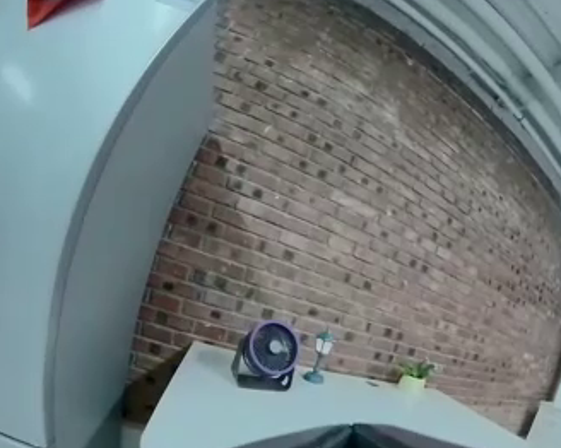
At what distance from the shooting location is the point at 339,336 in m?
0.96

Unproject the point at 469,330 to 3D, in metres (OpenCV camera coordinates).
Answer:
(1.041, 0.552, 1.095)

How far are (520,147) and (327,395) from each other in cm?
203.6

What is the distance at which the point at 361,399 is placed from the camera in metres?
0.69

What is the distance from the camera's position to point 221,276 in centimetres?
92.2

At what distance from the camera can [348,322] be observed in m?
0.98

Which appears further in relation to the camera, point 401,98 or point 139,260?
point 401,98

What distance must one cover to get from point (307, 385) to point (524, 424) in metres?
2.33

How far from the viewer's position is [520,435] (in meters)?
1.10

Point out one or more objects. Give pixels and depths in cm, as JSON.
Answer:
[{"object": "desk", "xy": [298, 409], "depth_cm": 54.3}]

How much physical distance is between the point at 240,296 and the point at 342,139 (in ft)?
2.45

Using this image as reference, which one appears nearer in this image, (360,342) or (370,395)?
(370,395)

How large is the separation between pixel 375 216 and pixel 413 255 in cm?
26.4

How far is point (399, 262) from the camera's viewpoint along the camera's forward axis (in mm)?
1059

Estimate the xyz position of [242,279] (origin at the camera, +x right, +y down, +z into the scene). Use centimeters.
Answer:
(-14.1, 19.3, 93.2)

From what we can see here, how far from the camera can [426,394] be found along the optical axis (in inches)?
34.75

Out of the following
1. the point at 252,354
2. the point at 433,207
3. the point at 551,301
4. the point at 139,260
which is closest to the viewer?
the point at 252,354

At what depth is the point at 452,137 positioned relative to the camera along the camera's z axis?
122.7cm
